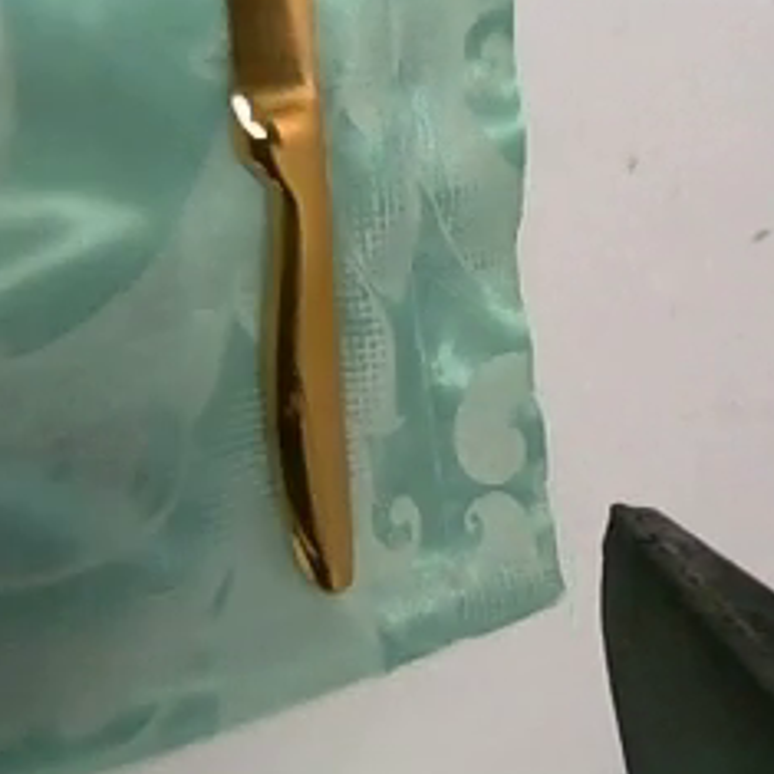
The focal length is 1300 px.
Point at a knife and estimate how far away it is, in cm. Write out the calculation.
Position in the image: (278, 146)
Edges: (233, 92), (319, 87)
Apparent span = √((319 − 233)² + (92 − 87)²) = 86 px
Physical span ≈ 1.7 cm
Distance = focal length × physical span / apparent span = 1300 × 1.7 / 86 = 25.7 cm
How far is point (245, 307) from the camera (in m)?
0.265
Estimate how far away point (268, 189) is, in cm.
26.0
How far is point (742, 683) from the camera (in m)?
0.096
